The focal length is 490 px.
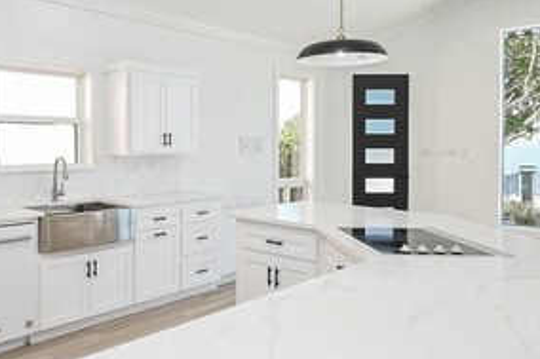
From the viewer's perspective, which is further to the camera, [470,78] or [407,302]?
[470,78]

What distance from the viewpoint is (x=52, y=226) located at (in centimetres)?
314

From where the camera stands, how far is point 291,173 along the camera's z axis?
6.46m

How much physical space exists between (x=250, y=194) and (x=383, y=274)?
3.97m

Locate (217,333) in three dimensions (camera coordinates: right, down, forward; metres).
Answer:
(-0.14, 0.38, 1.21)

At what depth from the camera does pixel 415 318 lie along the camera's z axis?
1.40 m

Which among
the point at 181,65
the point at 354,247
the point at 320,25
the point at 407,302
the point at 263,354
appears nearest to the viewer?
the point at 263,354

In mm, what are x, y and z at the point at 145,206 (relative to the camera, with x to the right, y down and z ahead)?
(-1015, 208, 3785)

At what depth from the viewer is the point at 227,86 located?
5308mm

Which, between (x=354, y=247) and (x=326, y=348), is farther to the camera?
(x=354, y=247)

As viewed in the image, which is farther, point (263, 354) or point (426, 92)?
point (426, 92)

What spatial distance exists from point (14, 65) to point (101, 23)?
0.89 meters

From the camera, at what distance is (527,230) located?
6.14 m

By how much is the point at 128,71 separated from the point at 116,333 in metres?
2.09

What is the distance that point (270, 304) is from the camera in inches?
56.5

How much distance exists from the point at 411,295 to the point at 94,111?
3.23 metres

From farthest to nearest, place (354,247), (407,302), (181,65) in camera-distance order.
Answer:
(181,65)
(354,247)
(407,302)

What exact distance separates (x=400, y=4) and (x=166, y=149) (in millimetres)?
3458

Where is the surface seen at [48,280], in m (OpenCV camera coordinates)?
(-1.54, 0.69, 3.18)

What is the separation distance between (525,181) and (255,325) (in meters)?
5.75

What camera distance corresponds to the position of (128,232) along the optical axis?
3.65 meters

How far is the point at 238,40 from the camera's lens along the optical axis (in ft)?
17.6

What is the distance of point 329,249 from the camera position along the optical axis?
2.63 metres
